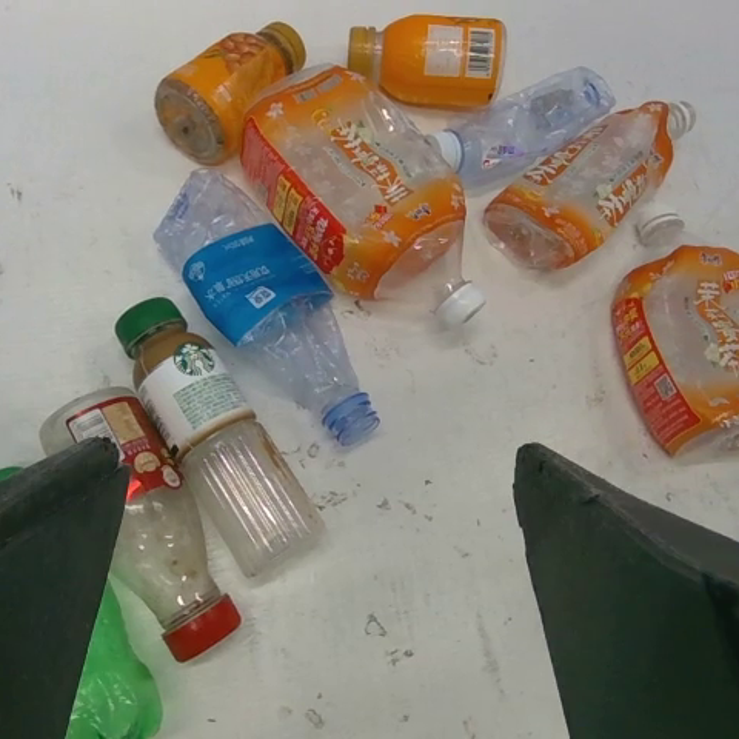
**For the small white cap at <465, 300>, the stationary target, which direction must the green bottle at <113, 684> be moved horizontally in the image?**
right

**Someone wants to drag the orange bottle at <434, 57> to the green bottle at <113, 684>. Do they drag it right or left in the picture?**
left

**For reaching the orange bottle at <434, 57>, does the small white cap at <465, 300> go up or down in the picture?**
up

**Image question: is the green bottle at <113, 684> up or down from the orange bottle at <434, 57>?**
down

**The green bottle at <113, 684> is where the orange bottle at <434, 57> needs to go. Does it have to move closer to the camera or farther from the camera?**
closer

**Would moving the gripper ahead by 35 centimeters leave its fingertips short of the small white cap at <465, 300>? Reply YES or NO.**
NO

